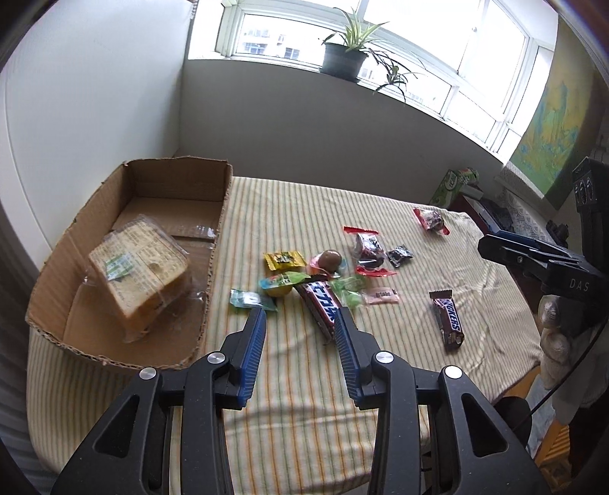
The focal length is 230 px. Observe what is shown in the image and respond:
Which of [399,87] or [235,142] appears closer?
[399,87]

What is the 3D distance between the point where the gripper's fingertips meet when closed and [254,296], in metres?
0.10

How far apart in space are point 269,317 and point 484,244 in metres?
0.20

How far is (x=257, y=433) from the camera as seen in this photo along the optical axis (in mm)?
140

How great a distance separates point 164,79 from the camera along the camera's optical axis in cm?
39.4

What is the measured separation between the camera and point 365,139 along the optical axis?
745 millimetres

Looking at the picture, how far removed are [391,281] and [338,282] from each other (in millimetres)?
79

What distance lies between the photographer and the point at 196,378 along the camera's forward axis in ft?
0.21

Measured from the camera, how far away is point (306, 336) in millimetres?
211

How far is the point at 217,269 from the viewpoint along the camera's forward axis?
24.1 cm

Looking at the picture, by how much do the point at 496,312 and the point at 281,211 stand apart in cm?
41.0

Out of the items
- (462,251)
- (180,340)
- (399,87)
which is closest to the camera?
(180,340)

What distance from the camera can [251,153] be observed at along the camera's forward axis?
73.9cm

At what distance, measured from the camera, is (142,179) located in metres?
0.27

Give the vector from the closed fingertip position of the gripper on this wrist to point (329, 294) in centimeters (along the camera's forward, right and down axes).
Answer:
(10.0, 2.9, 0.6)

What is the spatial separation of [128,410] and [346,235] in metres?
0.32

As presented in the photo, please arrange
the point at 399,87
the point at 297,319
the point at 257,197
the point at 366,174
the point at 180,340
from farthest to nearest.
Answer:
the point at 366,174
the point at 399,87
the point at 257,197
the point at 297,319
the point at 180,340

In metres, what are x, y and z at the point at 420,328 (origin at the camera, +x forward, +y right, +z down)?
(0.245, 0.144, 0.091)

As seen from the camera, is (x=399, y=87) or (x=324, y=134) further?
(x=324, y=134)

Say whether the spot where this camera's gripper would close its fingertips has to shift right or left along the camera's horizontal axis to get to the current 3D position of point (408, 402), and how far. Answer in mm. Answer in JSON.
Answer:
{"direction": "right", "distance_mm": 31}

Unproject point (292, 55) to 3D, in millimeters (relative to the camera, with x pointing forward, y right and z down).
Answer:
(1046, -48, -1193)

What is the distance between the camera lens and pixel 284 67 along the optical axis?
0.54 metres

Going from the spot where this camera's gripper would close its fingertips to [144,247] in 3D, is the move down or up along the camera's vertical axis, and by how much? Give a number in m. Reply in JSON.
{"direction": "up", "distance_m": 0.040}

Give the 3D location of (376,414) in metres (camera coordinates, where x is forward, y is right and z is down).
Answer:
(0.168, 0.069, 0.146)

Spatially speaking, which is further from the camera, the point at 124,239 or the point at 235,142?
the point at 235,142

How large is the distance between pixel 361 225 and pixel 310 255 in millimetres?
116

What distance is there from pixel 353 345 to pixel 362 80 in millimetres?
876
